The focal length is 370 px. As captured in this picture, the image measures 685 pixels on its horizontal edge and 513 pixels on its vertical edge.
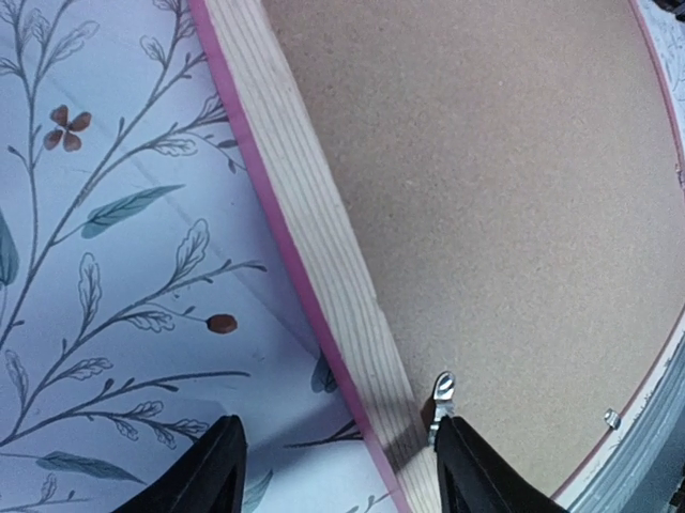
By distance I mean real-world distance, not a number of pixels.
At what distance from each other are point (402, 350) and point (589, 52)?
0.188m

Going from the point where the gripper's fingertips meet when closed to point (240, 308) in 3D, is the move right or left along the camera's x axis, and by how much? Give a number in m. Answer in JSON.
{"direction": "left", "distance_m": 0.027}

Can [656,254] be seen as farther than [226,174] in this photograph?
Yes

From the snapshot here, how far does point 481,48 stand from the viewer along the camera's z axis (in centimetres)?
11.9

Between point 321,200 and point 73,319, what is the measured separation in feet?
0.240

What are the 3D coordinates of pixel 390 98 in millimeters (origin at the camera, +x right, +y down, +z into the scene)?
(16, -47, 106)

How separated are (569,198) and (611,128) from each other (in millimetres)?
66

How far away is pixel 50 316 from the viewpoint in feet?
0.247

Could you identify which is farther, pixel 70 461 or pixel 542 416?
pixel 542 416

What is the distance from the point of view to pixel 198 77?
88 millimetres

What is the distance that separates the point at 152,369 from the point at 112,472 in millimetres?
39

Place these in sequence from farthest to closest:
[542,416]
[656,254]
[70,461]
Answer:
[656,254]
[542,416]
[70,461]

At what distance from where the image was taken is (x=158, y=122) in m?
0.084

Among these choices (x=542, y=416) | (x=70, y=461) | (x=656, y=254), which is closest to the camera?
(x=70, y=461)

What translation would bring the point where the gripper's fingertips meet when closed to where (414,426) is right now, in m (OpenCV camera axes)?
(0.022, 0.001, 0.006)

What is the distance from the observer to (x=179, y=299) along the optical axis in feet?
0.292

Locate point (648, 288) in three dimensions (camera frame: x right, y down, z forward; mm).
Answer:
(195, 23, 173)

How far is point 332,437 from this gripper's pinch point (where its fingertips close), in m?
0.016

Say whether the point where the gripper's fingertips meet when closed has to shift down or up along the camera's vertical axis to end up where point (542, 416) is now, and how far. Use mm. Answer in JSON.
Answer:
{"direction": "down", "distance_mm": 24}

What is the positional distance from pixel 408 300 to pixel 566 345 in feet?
0.303

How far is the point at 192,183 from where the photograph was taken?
89 mm

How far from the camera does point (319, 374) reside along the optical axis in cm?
10.4

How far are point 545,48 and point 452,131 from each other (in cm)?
8.3

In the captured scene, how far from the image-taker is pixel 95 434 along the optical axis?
0.079 m

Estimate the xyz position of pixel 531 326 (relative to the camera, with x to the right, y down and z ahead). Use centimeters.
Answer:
(7.7, 3.0, 13.0)

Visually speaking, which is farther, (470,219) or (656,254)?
(656,254)

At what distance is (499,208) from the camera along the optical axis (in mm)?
121
